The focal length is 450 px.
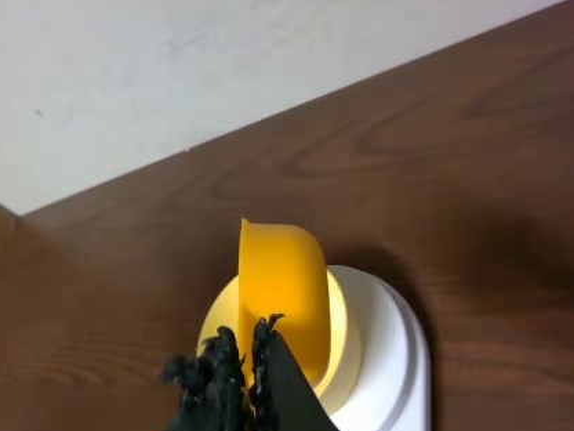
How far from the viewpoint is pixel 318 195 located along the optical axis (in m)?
0.467

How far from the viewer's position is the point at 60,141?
0.693 meters

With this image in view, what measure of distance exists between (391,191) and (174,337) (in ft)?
0.866

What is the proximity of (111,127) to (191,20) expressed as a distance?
0.240 metres

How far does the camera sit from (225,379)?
0.260 feet

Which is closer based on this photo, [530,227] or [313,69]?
[530,227]

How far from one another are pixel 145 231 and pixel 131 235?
2.7 centimetres

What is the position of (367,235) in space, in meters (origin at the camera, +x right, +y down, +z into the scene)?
(0.070, 0.018, 0.406)

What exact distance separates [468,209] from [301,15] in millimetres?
263

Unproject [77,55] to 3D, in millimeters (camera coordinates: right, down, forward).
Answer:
(-270, -207, 549)

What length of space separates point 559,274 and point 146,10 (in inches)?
18.26

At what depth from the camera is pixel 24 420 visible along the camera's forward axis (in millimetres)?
518

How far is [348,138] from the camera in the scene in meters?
0.492

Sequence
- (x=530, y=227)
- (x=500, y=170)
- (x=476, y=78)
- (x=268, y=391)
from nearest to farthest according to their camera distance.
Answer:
(x=268, y=391) < (x=530, y=227) < (x=500, y=170) < (x=476, y=78)

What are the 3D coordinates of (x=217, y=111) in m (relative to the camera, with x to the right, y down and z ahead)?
(-0.095, -0.141, 0.598)

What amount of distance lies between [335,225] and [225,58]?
0.249 meters

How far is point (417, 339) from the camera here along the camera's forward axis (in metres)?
0.309

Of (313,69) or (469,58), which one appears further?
(313,69)

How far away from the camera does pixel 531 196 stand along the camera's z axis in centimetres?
35.1

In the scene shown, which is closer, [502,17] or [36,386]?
[502,17]

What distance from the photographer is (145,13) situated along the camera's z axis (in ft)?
1.606

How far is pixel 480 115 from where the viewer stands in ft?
1.369

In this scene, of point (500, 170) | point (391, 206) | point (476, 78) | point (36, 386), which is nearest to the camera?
point (500, 170)
